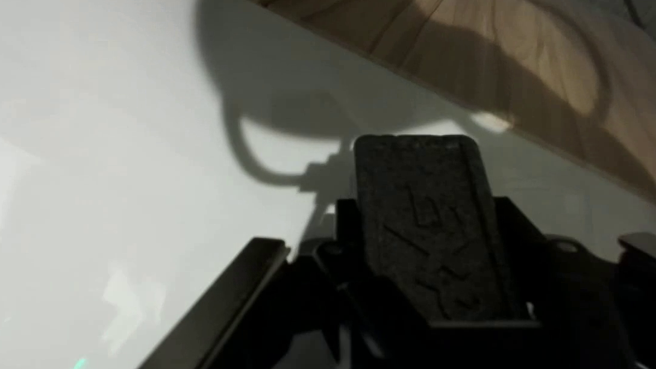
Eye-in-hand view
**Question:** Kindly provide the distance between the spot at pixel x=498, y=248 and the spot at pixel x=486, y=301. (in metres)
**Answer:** Estimated: 0.018m.

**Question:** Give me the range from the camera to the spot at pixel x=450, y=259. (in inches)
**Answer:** Close to 5.4in.

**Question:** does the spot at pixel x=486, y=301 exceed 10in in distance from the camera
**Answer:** No.

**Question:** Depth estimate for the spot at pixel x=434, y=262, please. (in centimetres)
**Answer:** Its depth is about 13.6cm.

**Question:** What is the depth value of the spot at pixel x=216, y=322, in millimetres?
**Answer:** It's roughly 94mm from the lens.

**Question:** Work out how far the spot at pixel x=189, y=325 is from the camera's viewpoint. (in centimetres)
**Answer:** I'd estimate 9.3cm.

